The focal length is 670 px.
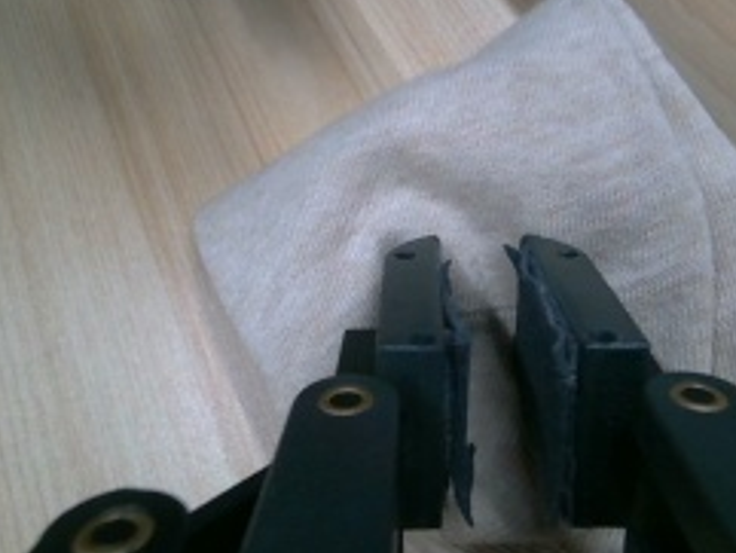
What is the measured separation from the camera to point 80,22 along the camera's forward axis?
16.6cm

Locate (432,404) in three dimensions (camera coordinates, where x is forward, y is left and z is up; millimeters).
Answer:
(67, -7, -13)

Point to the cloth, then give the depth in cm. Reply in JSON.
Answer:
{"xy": [572, 172], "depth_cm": 9.0}

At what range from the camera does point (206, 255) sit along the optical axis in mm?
115

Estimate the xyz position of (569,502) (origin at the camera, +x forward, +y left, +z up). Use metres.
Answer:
(0.070, -0.022, -0.024)

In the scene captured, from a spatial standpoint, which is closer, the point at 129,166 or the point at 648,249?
the point at 648,249

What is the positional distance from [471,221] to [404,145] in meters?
0.01

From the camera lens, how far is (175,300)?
0.13m

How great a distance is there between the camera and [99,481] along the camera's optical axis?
124 millimetres

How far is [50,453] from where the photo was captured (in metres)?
0.13

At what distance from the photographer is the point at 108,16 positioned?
6.52 inches

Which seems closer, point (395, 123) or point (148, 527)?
point (148, 527)

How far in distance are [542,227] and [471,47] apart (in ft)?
0.22

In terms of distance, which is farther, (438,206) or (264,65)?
(264,65)

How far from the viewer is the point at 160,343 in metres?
0.13

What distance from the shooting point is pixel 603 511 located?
0.07 m

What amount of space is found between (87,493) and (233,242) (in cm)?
5.4

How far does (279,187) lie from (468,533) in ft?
0.20
